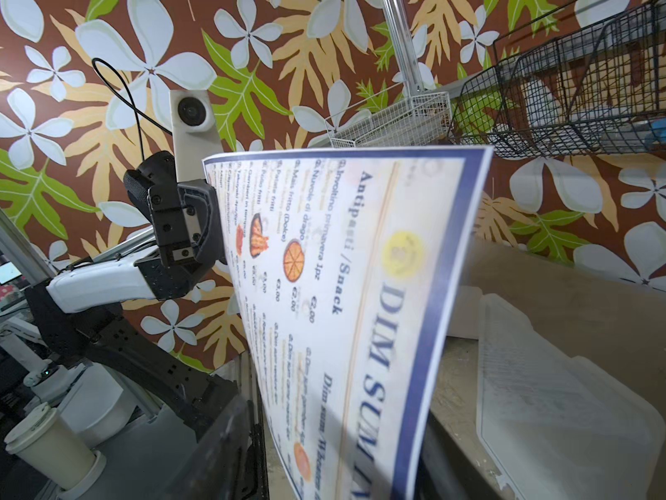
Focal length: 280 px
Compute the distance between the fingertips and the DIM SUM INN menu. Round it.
Looks like 0.06 m.
